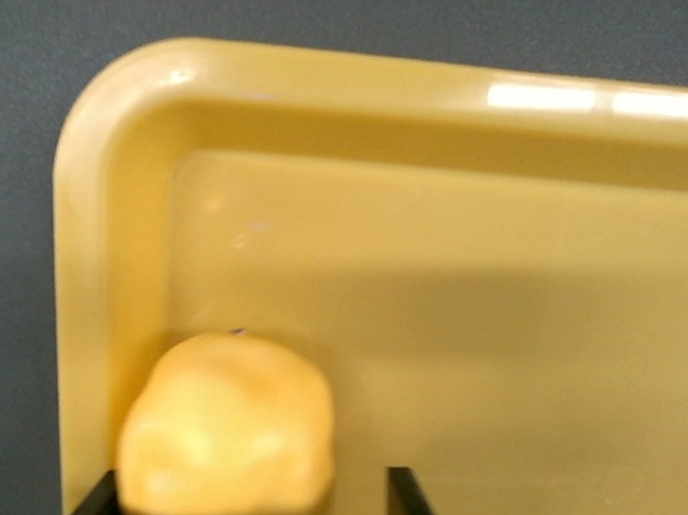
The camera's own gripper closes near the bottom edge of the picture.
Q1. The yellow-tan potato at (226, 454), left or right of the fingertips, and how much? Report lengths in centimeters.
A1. left: 0.4 cm

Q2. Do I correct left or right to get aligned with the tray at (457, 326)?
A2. right

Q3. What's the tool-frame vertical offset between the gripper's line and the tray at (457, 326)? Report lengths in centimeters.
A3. up: 5.9 cm

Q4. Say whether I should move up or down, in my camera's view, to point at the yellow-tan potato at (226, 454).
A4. up

